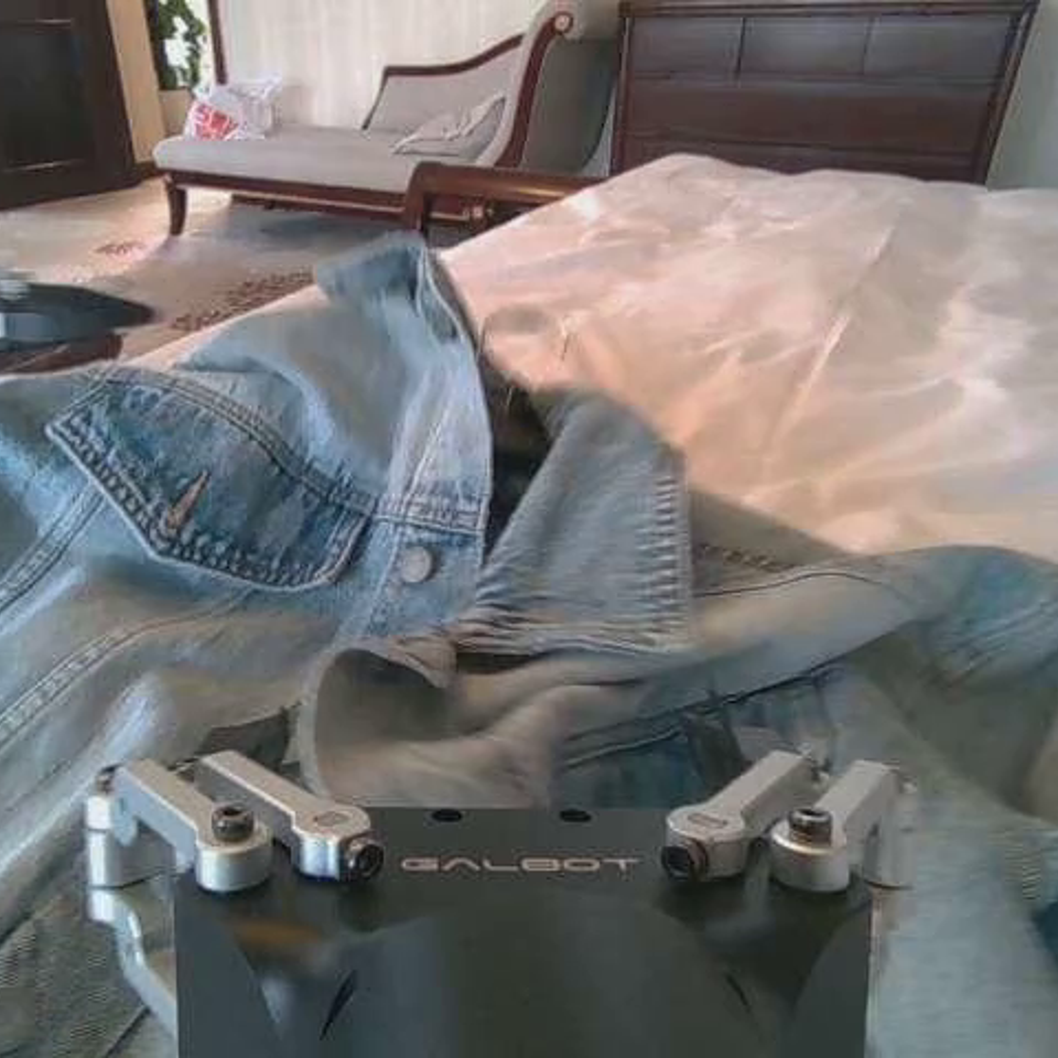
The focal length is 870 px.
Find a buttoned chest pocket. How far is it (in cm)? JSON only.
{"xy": [217, 494], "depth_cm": 40.3}
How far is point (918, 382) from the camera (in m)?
0.618
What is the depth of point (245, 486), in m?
0.407
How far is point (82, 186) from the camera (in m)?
4.545
